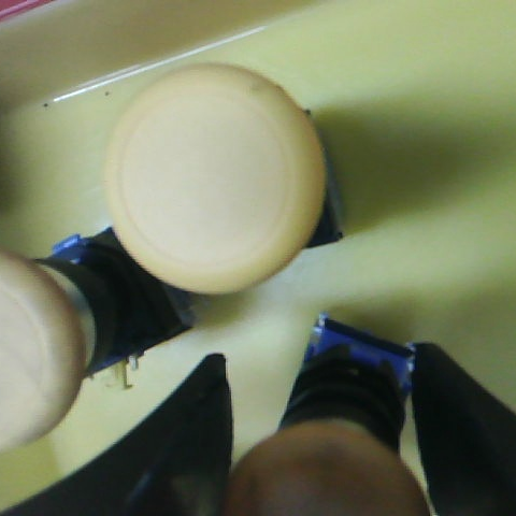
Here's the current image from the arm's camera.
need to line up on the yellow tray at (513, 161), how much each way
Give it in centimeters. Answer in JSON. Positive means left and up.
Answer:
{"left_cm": -5.5, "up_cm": 3.9}
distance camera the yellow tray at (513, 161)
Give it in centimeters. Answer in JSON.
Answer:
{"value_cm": 15.8}
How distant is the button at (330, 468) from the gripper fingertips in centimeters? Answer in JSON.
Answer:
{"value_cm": 3.8}
